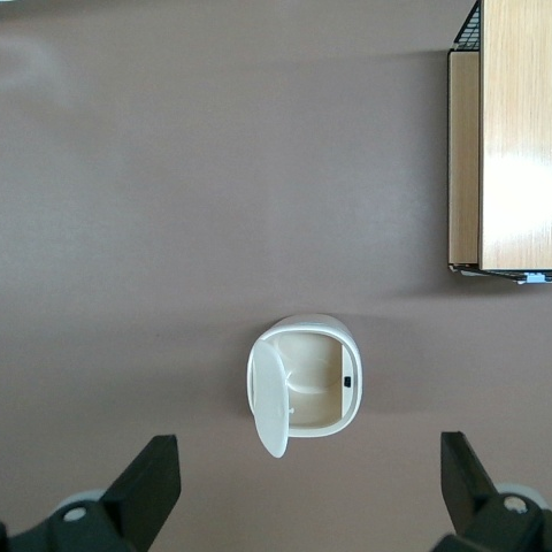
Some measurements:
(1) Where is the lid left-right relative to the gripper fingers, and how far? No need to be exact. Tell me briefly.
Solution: Around 0.08 metres left.
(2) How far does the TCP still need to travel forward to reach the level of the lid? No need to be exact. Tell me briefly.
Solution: Approx. 0.34 metres.
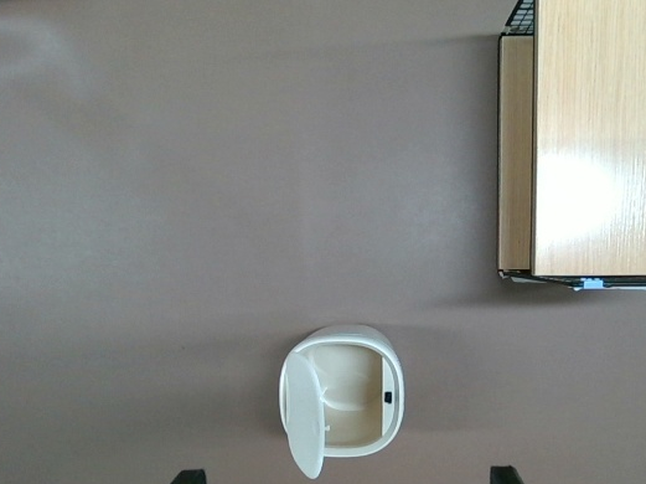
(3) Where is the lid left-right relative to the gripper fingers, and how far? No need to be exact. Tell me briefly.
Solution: Around 0.08 metres left.
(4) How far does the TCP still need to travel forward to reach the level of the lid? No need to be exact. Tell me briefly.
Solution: Approx. 0.34 metres.
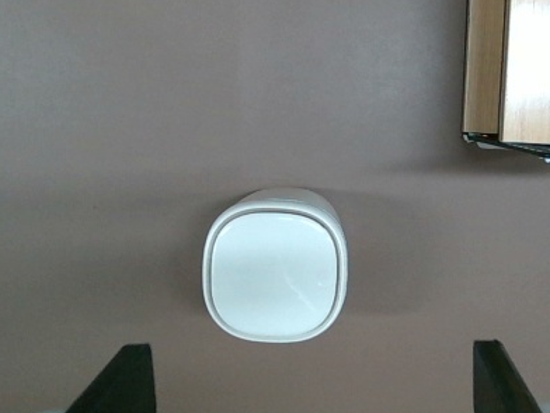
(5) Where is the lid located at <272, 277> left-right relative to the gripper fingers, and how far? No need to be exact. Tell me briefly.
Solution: Around 0.07 metres left.
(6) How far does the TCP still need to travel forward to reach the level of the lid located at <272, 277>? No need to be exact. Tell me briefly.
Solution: Approx. 0.33 metres.
